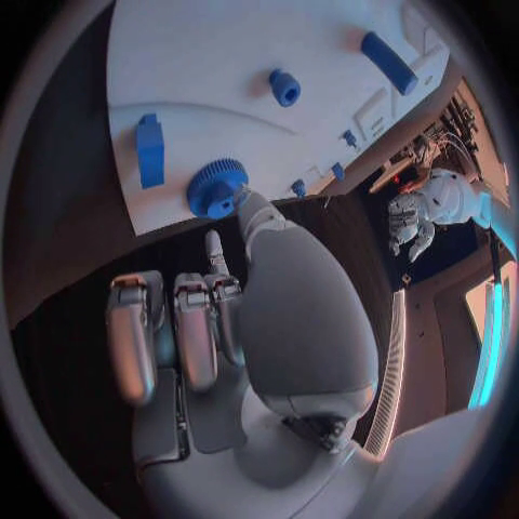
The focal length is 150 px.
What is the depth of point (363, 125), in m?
0.132
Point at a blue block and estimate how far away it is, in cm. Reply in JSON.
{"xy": [150, 150], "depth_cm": 4.6}
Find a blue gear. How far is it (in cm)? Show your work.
Position in the image: (216, 189)
Edges: (200, 216), (231, 159)
Apparent span = sqrt((231 - 200)^2 + (216 - 159)^2) = 65 px
Real span: about 5.0 cm
Depth = focal length * real span / apparent span = 150 * 5.0 / 65 = 11.5 cm
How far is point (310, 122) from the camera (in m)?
0.107
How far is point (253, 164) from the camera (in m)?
0.134
